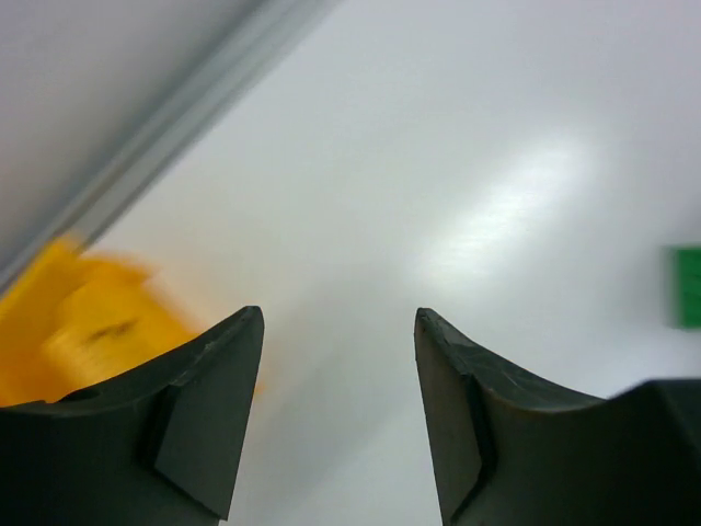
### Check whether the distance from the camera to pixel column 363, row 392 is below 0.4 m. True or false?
True.

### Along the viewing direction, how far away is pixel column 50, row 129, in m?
0.349

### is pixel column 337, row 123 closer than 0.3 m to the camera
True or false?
False.

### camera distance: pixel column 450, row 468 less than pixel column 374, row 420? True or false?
True.

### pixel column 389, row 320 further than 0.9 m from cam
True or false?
False.

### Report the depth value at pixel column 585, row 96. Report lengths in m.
0.337

